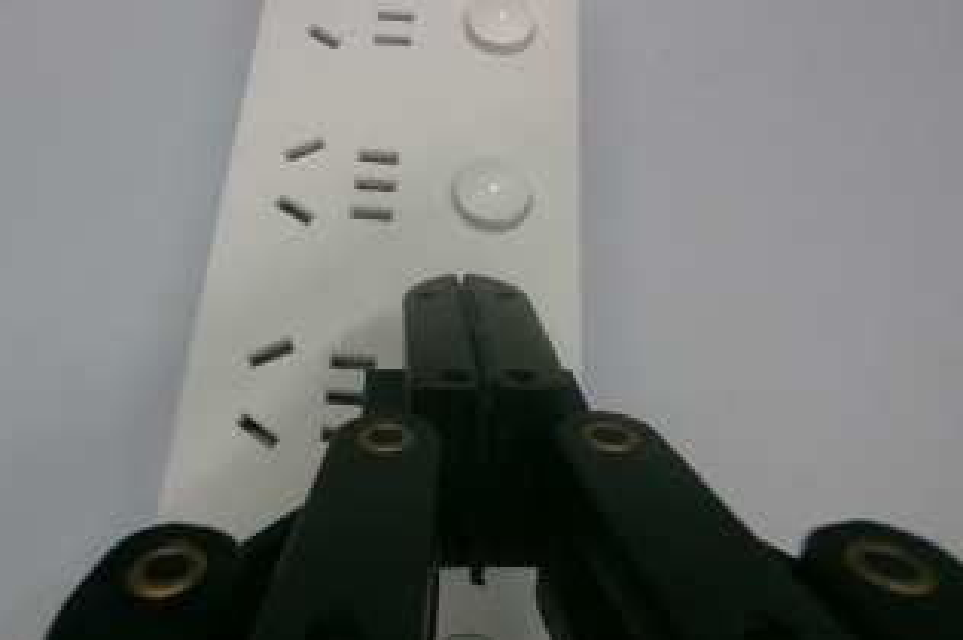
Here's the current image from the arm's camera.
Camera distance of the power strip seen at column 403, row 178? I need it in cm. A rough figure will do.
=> Looks like 13 centimeters.
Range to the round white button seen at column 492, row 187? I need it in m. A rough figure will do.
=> About 0.13 meters.
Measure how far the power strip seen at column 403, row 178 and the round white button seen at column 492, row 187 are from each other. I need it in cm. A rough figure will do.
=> Straight line: 2 centimeters.
